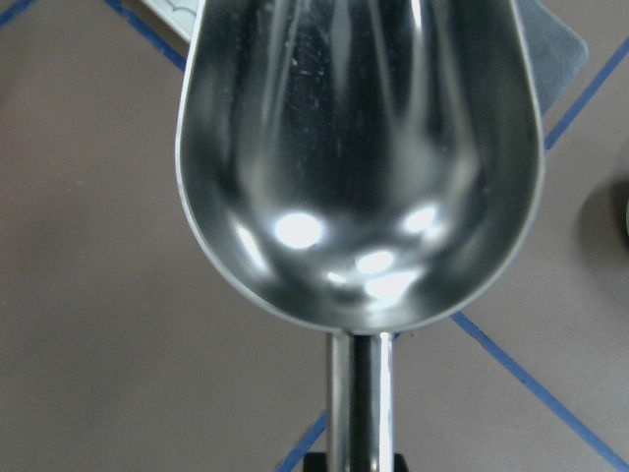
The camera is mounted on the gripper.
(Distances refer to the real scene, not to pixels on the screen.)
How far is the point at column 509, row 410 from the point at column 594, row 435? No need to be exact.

~8 centimeters

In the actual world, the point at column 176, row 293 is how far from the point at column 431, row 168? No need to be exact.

~25 centimeters

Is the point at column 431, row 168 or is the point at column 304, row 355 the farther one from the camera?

The point at column 304, row 355

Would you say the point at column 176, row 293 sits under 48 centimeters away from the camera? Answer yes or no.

Yes

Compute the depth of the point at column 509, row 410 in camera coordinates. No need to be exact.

~38 centimeters

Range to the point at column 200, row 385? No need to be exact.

~34 centimeters

